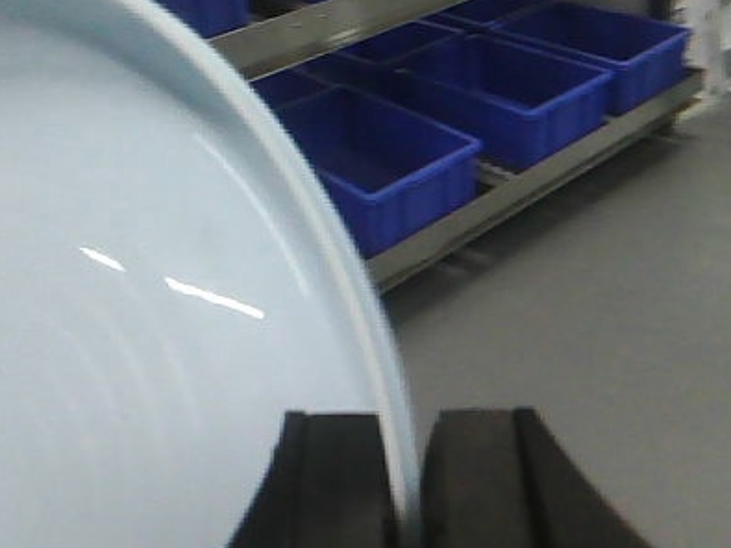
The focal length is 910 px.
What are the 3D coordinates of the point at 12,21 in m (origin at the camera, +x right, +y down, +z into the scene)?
(-0.060, -0.043, 0.157)

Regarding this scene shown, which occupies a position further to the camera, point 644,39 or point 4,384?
point 644,39

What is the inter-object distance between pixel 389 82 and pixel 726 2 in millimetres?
1273

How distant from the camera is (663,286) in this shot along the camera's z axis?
6.696 feet

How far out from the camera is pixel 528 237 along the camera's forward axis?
2368mm

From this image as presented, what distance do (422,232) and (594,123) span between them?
62.3 cm

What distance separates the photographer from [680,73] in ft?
8.065

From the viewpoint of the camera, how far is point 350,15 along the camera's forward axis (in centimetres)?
172.1

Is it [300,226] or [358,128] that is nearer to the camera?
[300,226]

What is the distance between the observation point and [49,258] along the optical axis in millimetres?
162

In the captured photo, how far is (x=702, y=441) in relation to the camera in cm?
158.9

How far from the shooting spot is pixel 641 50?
251.3 centimetres

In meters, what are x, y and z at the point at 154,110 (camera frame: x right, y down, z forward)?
(-0.035, -0.027, 0.152)

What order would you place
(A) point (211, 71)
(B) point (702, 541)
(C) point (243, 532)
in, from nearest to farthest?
(C) point (243, 532) → (A) point (211, 71) → (B) point (702, 541)

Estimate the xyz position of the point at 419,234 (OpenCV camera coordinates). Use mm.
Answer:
(115, -85, 1950)

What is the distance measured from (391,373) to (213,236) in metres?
0.047

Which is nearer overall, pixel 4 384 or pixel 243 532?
pixel 243 532

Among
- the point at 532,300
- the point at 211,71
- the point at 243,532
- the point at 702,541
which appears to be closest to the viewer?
the point at 243,532

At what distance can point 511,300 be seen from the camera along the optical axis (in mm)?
2115

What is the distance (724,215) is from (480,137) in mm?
652

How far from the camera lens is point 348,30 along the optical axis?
1.726 m

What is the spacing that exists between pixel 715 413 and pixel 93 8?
1.666 m

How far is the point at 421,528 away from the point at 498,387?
5.814ft
